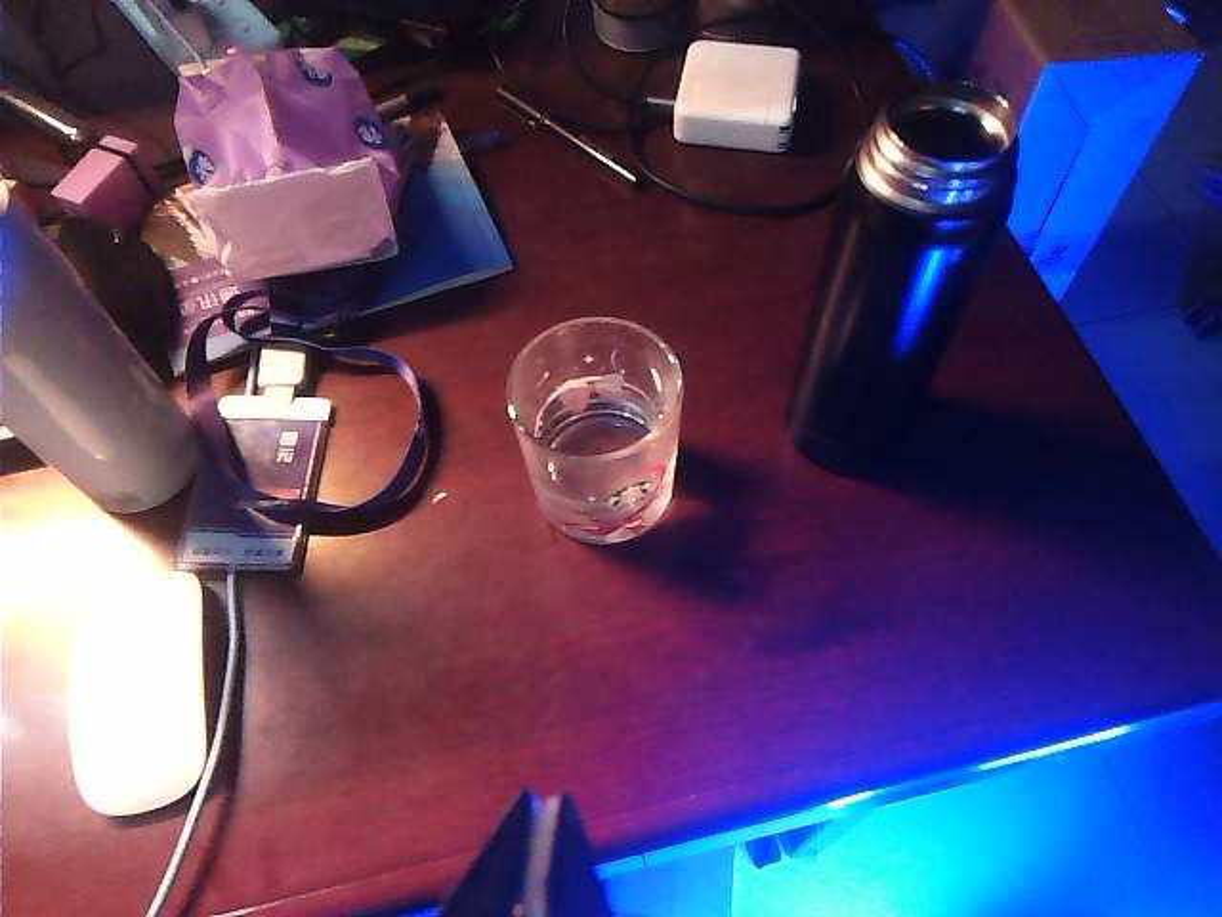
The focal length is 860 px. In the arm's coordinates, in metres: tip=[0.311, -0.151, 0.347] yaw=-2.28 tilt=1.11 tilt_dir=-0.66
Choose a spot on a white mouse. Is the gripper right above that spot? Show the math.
White mouse: pixel (138, 717)
Going straight down, the gripper lands: below the image
Error right in the image ~ -0.235 m
Error up in the image ~ 0.102 m
Image right, in the arm's axes = (cos(yaw), sin(yaw)) = (cos(-2.28), sin(-2.28)) = (-0.651, -0.759)
Image up, in the arm's axes = (-sin(yaw), cos(yaw)) = (0.759, -0.651)
Move = error right * image right + error up * image up = -0.235 * (-0.651, -0.759) + 0.102 * (0.759, -0.651) = (0.230, 0.112) m
Target = tip + move = (0.311, -0.151) + (0.230, 0.112) = (0.541, -0.039) m
Distance to move = sqrt(0.230**2 + 0.112**2) = 0.256 m
Lined up (within 0.02 m)? 0.256 >= 0.02, so no
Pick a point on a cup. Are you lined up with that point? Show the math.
Cup: pixel (596, 383)
Going straight down, the gripper lands: below the image
Error right in the image ~ -0.027 m
Error up in the image ~ 0.251 m
Image right, in the arm's axes = (cos(yaw), sin(yaw)) = (cos(-2.28), sin(-2.28)) = (-0.651, -0.759)
Image up, in the arm's axes = (-sin(yaw), cos(yaw)) = (0.759, -0.651)
Move = error right * image right + error up * image up = -0.027 * (-0.651, -0.759) + 0.251 * (0.759, -0.651) = (0.208, -0.143) m
Target = tip + move = (0.311, -0.151) + (0.208, -0.143) = (0.519, -0.294) m
Distance to move = sqrt(0.208**2 + (-0.143)**2) = 0.252 m
Lined up (within 0.02 m)? 0.252 >= 0.02, so no
